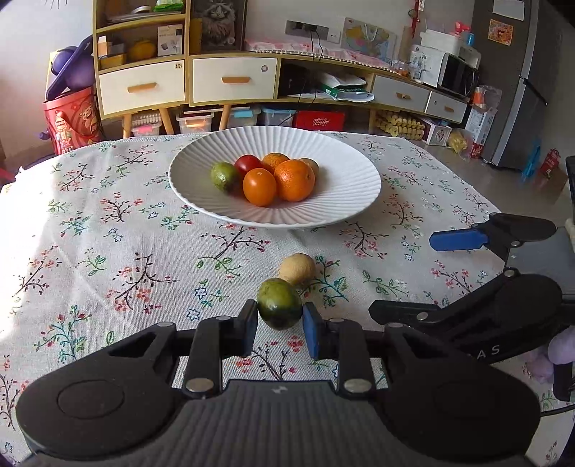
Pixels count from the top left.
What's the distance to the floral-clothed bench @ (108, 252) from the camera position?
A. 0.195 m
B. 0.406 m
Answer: A. 0.195 m
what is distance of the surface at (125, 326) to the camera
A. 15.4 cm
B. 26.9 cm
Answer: A. 15.4 cm
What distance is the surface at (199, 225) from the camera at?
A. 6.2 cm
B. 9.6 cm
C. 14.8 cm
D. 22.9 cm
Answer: D. 22.9 cm
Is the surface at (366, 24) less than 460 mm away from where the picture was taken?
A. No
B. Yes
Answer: A. No
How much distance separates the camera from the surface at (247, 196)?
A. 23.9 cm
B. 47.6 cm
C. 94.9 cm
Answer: A. 23.9 cm
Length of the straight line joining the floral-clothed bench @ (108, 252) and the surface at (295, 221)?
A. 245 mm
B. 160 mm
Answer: B. 160 mm
